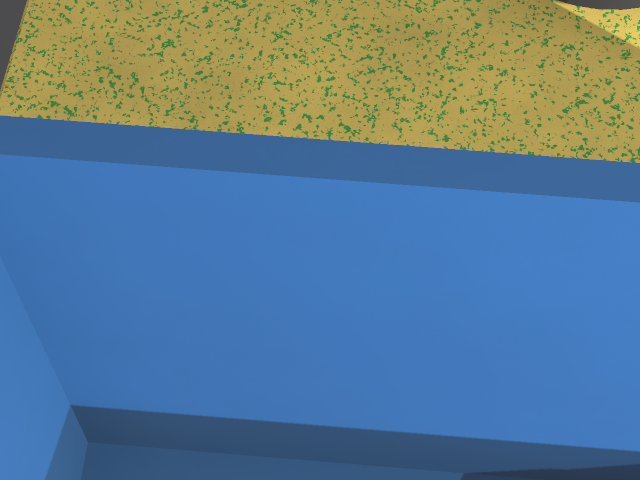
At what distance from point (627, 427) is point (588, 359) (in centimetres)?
6.1

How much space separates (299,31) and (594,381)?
0.897ft

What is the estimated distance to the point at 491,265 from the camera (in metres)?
0.329

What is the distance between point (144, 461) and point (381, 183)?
233mm

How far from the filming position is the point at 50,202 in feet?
1.046

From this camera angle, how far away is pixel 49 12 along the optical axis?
0.602 meters

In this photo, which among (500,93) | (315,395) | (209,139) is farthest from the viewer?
(500,93)

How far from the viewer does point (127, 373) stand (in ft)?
1.380

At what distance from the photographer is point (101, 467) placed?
485 mm

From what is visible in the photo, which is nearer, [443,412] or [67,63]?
[443,412]

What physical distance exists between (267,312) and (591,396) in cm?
11.8

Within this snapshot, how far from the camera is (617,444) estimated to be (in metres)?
0.442

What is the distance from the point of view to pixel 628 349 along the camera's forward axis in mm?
370

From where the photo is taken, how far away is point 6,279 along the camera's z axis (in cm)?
35.7

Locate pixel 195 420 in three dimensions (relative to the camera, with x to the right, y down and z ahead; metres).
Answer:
(-0.048, 0.069, 0.457)

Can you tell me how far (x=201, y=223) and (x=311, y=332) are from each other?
2.81 inches

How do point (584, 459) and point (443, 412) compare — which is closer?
point (443, 412)

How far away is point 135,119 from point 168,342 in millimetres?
203

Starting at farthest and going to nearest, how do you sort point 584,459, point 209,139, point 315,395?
point 584,459 > point 315,395 > point 209,139

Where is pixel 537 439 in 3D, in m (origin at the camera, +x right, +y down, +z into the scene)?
(0.081, 0.074, 0.445)

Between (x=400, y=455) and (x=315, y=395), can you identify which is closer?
(x=315, y=395)

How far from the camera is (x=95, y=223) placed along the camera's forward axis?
327 millimetres

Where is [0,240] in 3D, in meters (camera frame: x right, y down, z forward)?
(-0.091, 0.000, 0.340)
